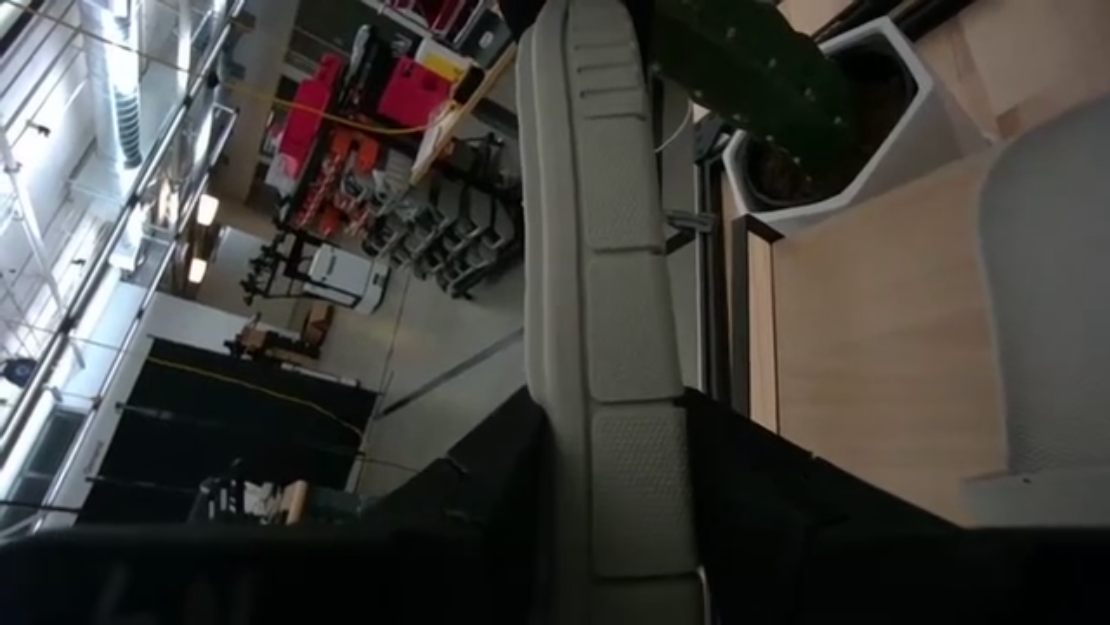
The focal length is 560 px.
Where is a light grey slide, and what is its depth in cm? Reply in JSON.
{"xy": [599, 313], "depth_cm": 9.3}
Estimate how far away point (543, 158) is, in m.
0.103
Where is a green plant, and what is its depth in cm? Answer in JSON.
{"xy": [753, 70], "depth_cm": 30.3}
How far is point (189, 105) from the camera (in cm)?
474.5
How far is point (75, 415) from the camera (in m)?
4.219
